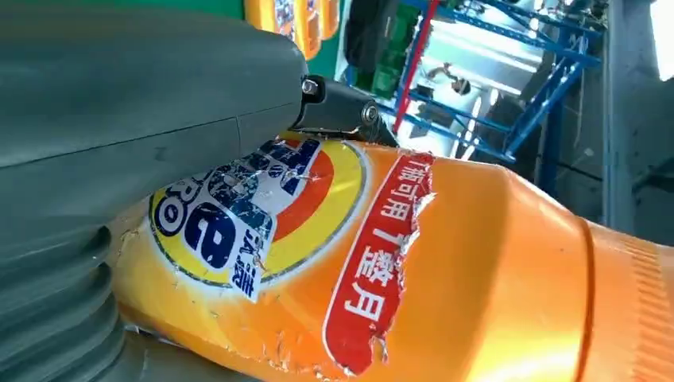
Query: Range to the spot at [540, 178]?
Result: It's 3.67 m away.
